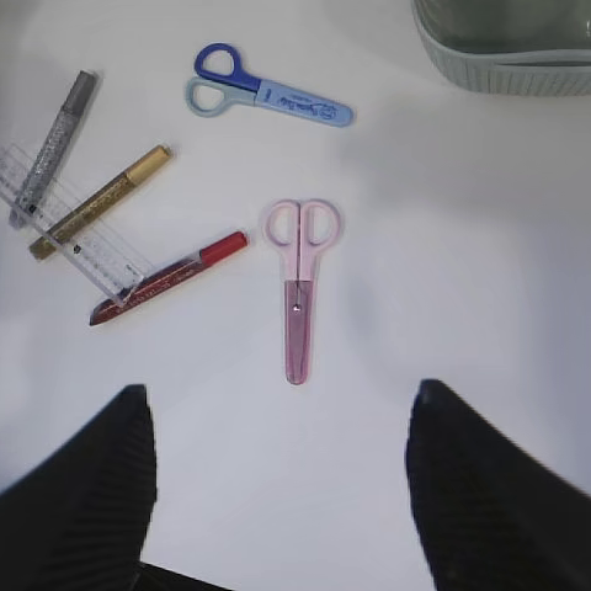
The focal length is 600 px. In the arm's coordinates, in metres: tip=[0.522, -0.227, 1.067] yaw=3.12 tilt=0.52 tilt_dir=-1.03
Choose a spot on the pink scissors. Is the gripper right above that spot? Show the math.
Pink scissors: at (301, 286)
Where the gripper would land: (397, 315)
Offset right in the image ≈ -0.063 m
Offset up in the image ≈ 0.019 m
Image right, in the arm's axes = (cos(yaw), sin(yaw)) = (cos(3.12), sin(3.12)) = (-1.000, 0.022)
Image up, in the arm's axes = (-sin(yaw), cos(yaw)) = (-0.022, -1.000)
Move = offset right · image right + offset up · image up = -0.063 · (-1.000, 0.022) + 0.019 · (-0.022, -1.000) = (0.063, -0.020) m
Target = tip + move = (0.522, -0.227) + (0.063, -0.020) = (0.585, -0.247) m
Distance to move = √(0.063² + (-0.020)²) = 0.066 m
Lined up (within 0.02 m)? 0.066 ≥ 0.02, so no
